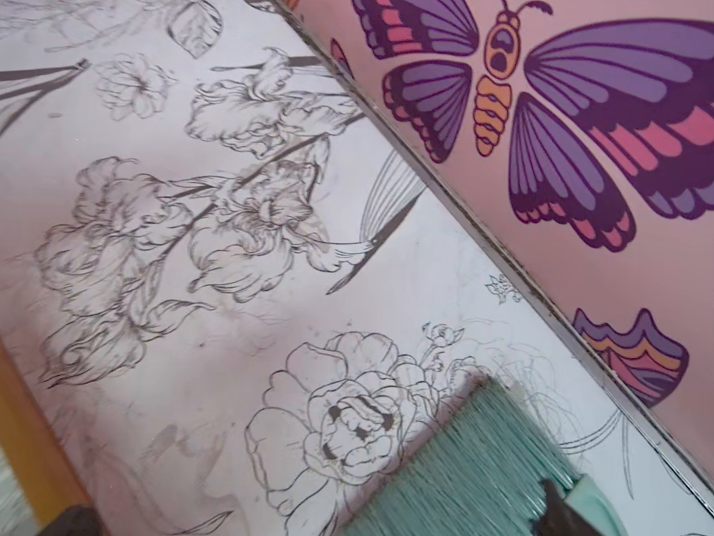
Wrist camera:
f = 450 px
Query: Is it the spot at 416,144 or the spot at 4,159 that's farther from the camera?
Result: The spot at 416,144.
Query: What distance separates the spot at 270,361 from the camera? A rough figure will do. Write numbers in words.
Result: Twenty-five centimetres.
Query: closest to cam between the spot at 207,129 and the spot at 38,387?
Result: The spot at 38,387.
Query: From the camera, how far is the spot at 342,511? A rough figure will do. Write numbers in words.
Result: Twenty-two centimetres.
